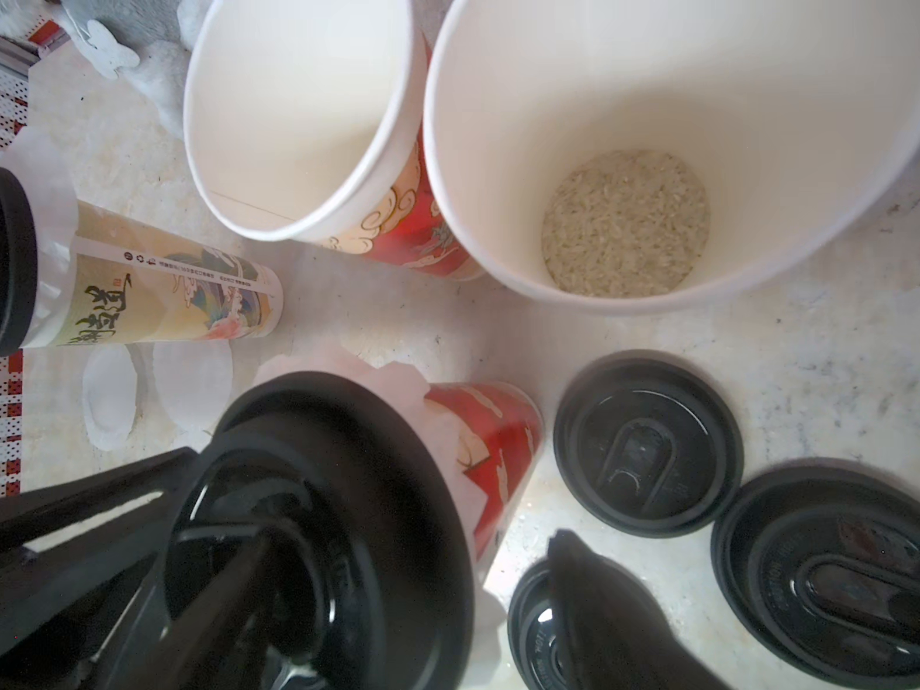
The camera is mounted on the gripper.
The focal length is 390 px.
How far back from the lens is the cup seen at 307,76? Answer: 0.16 m
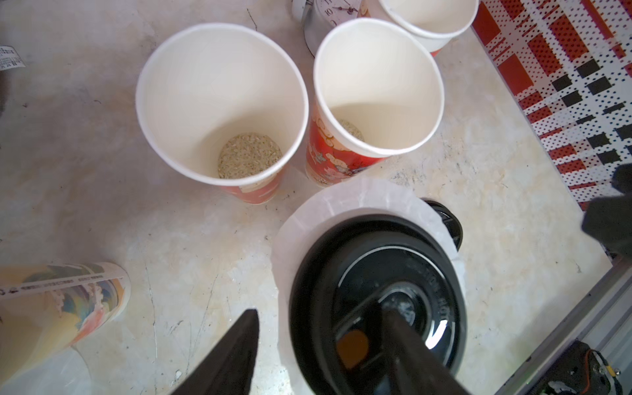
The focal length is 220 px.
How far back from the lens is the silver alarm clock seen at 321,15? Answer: 0.28 m
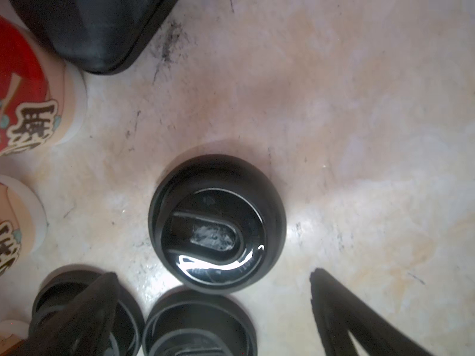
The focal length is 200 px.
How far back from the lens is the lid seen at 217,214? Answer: 0.12 m
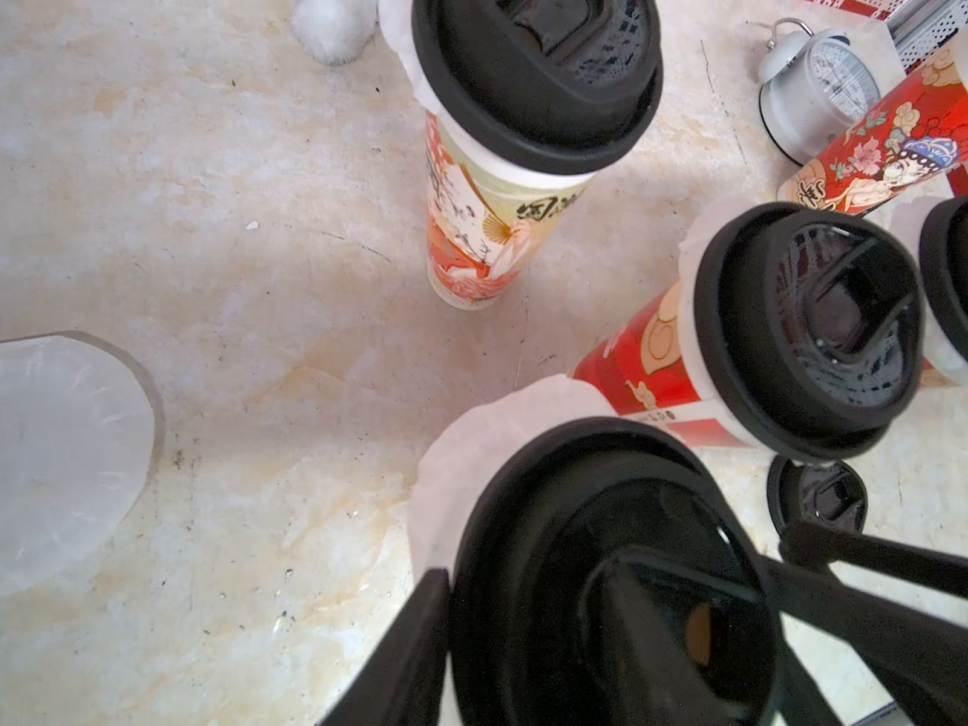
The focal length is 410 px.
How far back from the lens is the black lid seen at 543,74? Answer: 0.11 m
